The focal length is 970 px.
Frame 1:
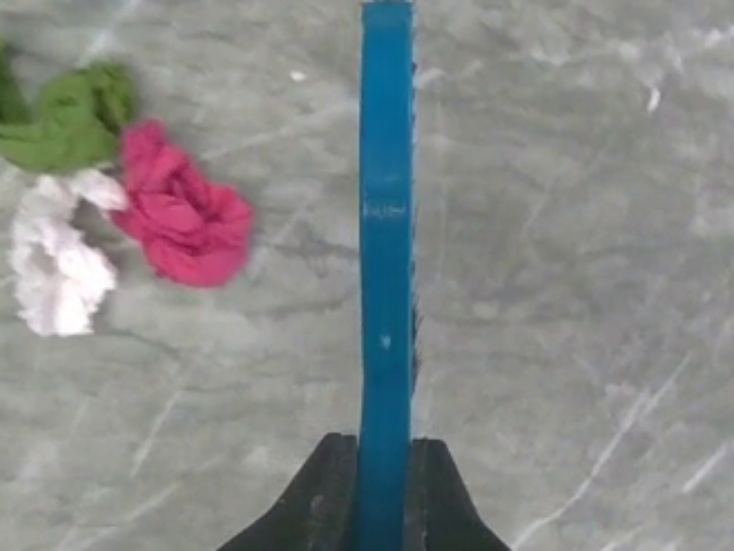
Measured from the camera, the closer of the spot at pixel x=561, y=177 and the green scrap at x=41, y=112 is the green scrap at x=41, y=112.
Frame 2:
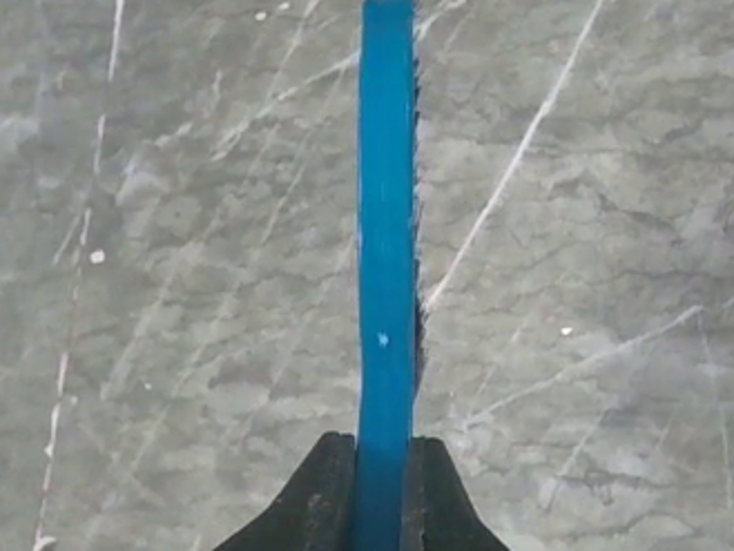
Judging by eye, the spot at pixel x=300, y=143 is 39.0 centimetres from the camera.
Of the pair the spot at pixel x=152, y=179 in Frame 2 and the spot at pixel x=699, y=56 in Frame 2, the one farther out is the spot at pixel x=152, y=179 in Frame 2.
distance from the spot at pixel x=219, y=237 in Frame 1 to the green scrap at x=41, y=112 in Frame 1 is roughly 5.8 centimetres
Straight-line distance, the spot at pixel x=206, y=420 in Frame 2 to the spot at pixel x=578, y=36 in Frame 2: 20.6 centimetres.
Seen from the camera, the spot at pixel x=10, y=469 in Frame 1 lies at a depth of 28.9 centimetres.
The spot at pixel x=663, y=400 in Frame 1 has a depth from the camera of 36.8 centimetres.
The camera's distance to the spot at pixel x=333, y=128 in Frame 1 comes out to 30.3 centimetres.
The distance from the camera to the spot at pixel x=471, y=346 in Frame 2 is 35.4 centimetres.
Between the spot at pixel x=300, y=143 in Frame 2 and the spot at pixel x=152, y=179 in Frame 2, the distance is 6.8 centimetres.
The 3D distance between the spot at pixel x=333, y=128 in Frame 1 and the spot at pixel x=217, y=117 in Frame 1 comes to 3.6 centimetres.
